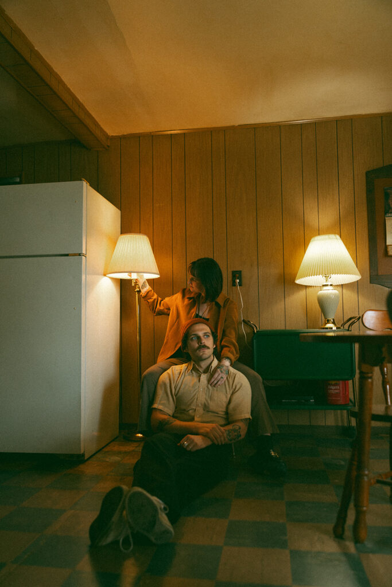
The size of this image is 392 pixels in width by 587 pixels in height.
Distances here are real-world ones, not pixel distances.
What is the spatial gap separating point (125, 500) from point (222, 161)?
2.53 m

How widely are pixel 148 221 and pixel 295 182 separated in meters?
1.20

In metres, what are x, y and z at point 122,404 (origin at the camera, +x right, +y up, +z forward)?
(-0.57, -0.86, 3.01)

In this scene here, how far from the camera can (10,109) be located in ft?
8.98

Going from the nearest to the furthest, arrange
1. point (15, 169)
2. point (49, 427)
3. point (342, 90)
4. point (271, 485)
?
point (271, 485) → point (49, 427) → point (342, 90) → point (15, 169)

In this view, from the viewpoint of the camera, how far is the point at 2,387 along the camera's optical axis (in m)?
2.32

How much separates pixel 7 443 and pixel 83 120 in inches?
87.3

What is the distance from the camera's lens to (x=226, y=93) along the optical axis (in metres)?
2.67

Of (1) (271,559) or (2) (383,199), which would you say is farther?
(2) (383,199)

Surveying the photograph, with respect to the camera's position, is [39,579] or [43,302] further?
[43,302]

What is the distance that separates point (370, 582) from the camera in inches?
44.3

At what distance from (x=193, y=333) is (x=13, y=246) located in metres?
1.25

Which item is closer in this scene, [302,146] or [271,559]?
[271,559]

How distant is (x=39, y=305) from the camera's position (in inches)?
91.8

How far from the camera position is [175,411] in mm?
2043

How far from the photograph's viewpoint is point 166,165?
3.13 meters

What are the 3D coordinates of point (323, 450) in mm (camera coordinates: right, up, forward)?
(795, -978, 2402)

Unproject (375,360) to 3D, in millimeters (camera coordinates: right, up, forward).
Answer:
(626, -234, 1353)

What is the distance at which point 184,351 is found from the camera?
2182mm

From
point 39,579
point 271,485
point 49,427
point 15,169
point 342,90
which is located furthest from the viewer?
point 15,169

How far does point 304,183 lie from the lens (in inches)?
117

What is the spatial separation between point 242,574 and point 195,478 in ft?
1.80

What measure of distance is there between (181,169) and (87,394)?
1.86 meters
